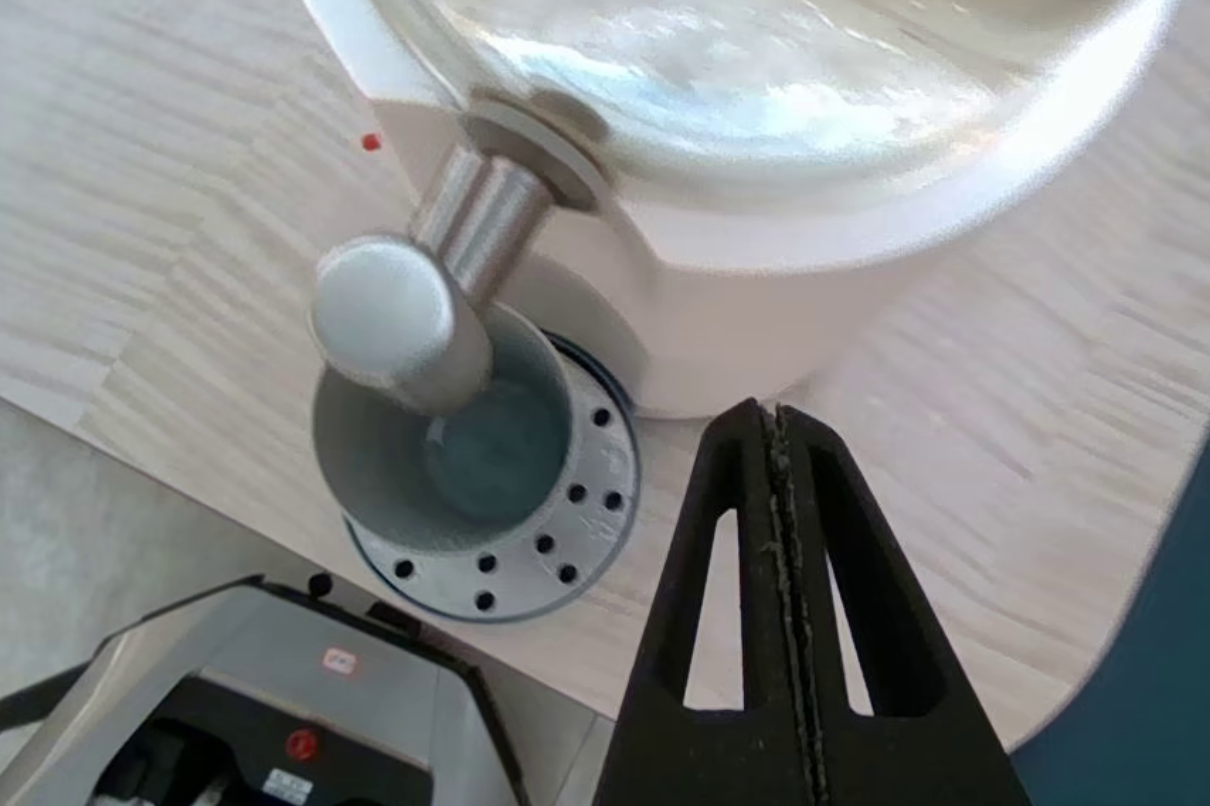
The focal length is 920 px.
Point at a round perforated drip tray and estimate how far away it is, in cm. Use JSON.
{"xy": [526, 480], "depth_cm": 25.4}
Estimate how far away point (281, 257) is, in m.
0.39
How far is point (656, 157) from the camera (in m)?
0.18
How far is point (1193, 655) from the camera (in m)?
0.72
